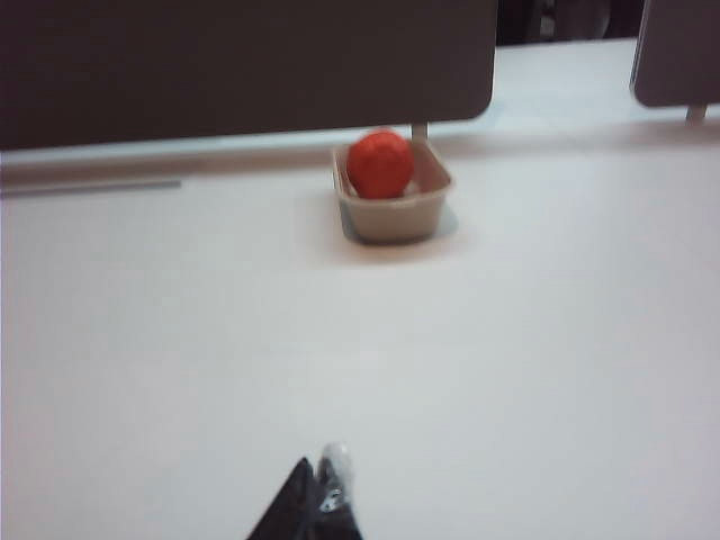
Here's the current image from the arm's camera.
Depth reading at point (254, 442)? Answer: Point (254, 442) has a depth from the camera of 11.5 in.
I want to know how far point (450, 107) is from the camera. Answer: Point (450, 107) has a depth from the camera of 28.3 in.
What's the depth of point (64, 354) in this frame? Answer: Point (64, 354) is at a depth of 14.6 in.
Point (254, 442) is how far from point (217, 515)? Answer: The estimated distance from point (254, 442) to point (217, 515) is 1.8 in.
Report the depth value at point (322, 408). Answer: From where the picture was taken, point (322, 408) is about 12.2 in away.
